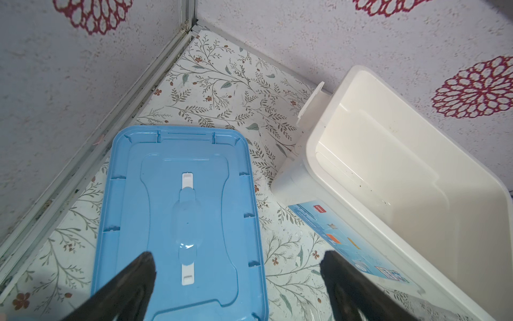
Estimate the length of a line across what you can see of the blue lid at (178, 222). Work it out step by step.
True size ≈ 25.0 cm
Opposite edges: (100, 223), (258, 222)
Size in the image = √((258 − 100)² + (223 − 222)²) = 158 px
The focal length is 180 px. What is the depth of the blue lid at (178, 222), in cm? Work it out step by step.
Distance from the camera = focal length × true size ÷ size in the image = 180 × 25.0 ÷ 158 = 28.5 cm
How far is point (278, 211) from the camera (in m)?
0.36
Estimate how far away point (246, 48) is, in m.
0.52
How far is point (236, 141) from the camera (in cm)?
38.2
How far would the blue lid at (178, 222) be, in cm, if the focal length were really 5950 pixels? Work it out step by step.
Distance from the camera = focal length × true size ÷ size in the image = 5950 × 25.0 ÷ 158 = 941.5 cm
